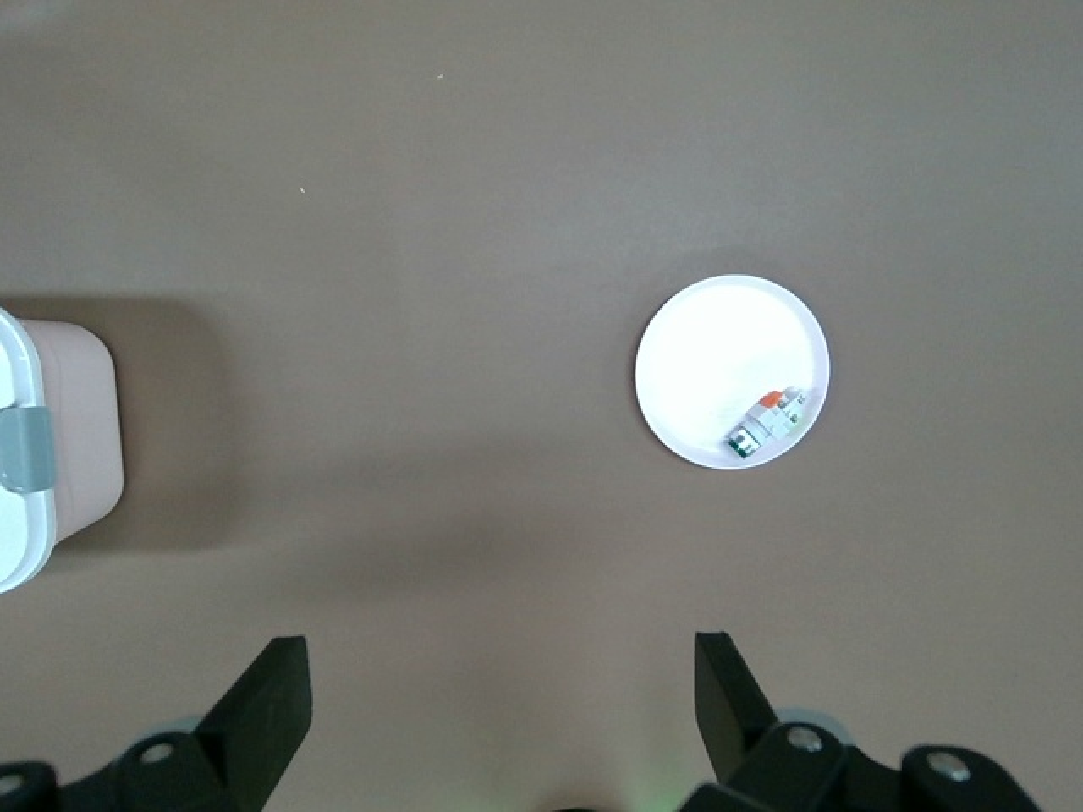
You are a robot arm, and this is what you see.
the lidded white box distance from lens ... 50 cm.
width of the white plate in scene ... 19 cm.
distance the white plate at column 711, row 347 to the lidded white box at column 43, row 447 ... 57 cm.
